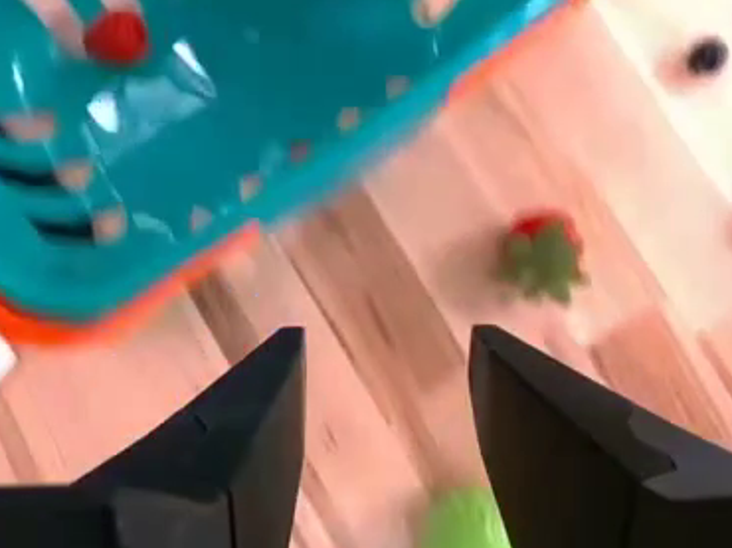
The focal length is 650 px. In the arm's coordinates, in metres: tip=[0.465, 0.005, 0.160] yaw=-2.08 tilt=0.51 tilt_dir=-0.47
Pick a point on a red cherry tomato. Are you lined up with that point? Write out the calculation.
Red cherry tomato: pixel (117, 32)
Where the gripper would land: (370, 346)
Error right in the image ~ -0.109 m
Error up in the image ~ 0.134 m
Image right, in the arm's axes = (cos(yaw), sin(yaw)) = (cos(-2.08), sin(-2.08)) = (-0.487, -0.873)
Image up, in the arm's axes = (-sin(yaw), cos(yaw)) = (0.873, -0.487)
Move = error right * image right + error up * image up = -0.109 * (-0.487, -0.873) + 0.134 * (0.873, -0.487) = (0.170, 0.030) m
New position = tip + move = (0.465, 0.005) + (0.170, 0.030) = (0.635, 0.035) m
Length of the move = sqrt(0.170**2 + 0.030**2) = 0.173 m
Lined up (within 0.02 m)? 0.173 >= 0.02, so no
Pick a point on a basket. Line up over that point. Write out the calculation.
Basket: pixel (74, 173)
Where the gripper would land: (370, 346)
Error right in the image ~ -0.127 m
Error up in the image ~ 0.073 m
Image right, in the arm's axes = (cos(yaw), sin(yaw)) = (cos(-2.08), sin(-2.08)) = (-0.487, -0.873)
Image up, in the arm's axes = (-sin(yaw), cos(yaw)) = (0.873, -0.487)
Move = error right * image right + error up * image up = -0.127 * (-0.487, -0.873) + 0.073 * (0.873, -0.487) = (0.126, 0.075) m
New position = tip + move = (0.465, 0.005) + (0.126, 0.075) = (0.591, 0.080) m
Length of the move = sqrt(0.126**2 + 0.075**2) = 0.147 m
Lined up already (within 0.02 m)? 0.147 >= 0.02, so no
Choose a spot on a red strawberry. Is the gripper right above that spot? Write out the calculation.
Red strawberry: pixel (541, 268)
Where the gripper would land: (370, 346)
Error right in the image ~ 0.066 m
Error up in the image ~ 0.030 m
Image right, in the arm's axes = (cos(yaw), sin(yaw)) = (cos(-2.08), sin(-2.08)) = (-0.487, -0.873)
Image up, in the arm's axes = (-sin(yaw), cos(yaw)) = (0.873, -0.487)
Move = error right * image right + error up * image up = 0.066 * (-0.487, -0.873) + 0.030 * (0.873, -0.487) = (-0.006, -0.072) m
New position = tip + move = (0.465, 0.005) + (-0.006, -0.072) = (0.459, -0.067) m
Length of the move = sqrt((-0.006)**2 + (-0.072)**2) = 0.072 m
Lined up (within 0.02 m)? 0.072 >= 0.02, so no
